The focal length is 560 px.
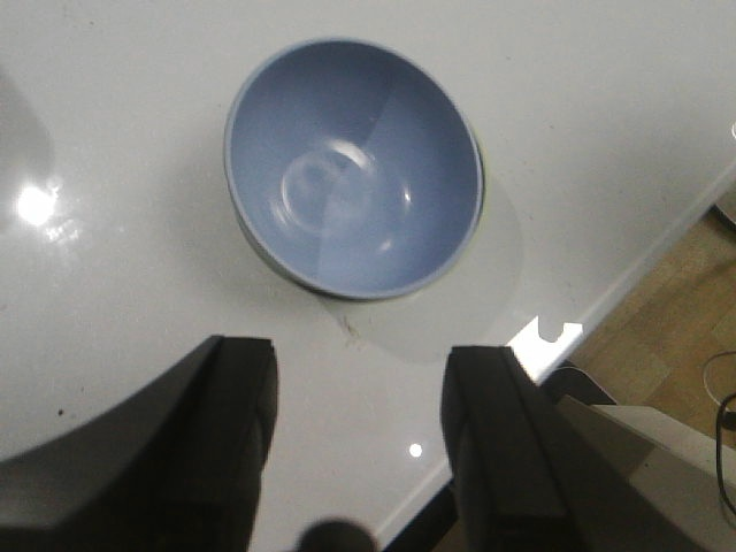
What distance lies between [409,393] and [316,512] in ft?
0.266

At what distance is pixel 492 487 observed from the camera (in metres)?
0.079

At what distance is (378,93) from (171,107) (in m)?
0.133

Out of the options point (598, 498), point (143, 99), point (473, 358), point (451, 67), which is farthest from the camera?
point (451, 67)

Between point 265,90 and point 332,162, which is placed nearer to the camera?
point 265,90

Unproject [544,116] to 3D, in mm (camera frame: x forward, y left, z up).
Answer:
(378, -117, 89)

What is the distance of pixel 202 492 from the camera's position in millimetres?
78

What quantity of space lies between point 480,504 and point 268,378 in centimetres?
4.4

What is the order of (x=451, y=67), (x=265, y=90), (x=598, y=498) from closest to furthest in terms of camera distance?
(x=598, y=498), (x=265, y=90), (x=451, y=67)

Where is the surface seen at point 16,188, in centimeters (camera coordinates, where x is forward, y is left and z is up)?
(33.5, 20.8, 3.7)

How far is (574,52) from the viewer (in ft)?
1.284

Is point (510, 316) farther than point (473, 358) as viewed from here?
Yes

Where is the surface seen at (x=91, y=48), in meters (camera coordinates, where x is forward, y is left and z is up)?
(0.360, 0.176, 0.128)

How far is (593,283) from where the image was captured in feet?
1.163

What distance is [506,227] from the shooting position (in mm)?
358

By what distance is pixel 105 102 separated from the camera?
353mm

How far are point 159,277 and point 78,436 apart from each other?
26.5cm

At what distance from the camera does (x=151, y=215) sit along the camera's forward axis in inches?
13.32

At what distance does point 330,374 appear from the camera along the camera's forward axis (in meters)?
0.327

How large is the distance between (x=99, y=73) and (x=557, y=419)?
0.360m

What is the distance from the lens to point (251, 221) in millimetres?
273

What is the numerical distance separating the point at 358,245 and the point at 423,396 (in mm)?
96

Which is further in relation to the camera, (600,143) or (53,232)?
(600,143)
